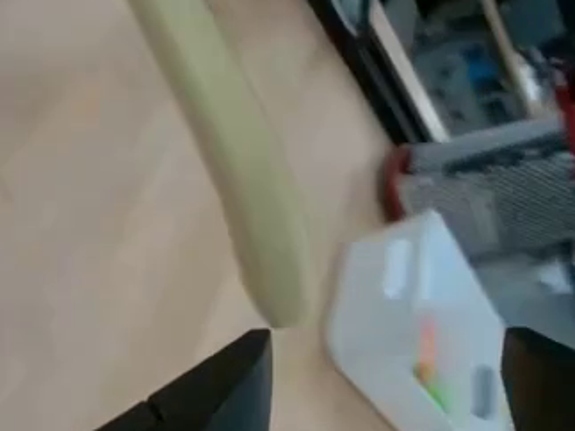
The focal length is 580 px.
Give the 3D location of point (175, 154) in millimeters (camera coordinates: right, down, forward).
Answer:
(-68, -37, 366)

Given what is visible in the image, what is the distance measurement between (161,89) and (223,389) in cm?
31.8

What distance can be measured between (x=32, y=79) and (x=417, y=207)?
0.40 meters

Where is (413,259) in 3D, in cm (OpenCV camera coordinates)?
(9.6, 3.3, 43.1)

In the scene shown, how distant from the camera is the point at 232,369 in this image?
3.38 inches

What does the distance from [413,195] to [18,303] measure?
0.41m

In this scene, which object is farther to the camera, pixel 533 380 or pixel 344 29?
pixel 344 29

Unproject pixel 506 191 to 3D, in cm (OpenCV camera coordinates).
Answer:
(21.8, -2.4, 56.0)

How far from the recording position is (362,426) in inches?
17.94

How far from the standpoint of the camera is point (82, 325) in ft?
0.93

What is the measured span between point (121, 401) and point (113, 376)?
0.52 inches

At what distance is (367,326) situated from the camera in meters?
0.42

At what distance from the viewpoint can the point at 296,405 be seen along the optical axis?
0.40 m

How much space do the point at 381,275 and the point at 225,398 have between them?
1.235ft

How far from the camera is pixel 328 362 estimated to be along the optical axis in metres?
0.44

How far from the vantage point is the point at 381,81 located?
0.64 metres

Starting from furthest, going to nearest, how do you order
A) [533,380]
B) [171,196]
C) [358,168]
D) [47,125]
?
[358,168], [171,196], [47,125], [533,380]

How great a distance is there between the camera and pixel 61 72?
1.027ft

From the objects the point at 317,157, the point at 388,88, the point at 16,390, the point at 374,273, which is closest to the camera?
the point at 16,390

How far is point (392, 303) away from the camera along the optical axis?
41.4 cm

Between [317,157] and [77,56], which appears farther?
[317,157]

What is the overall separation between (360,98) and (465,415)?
13.42 inches
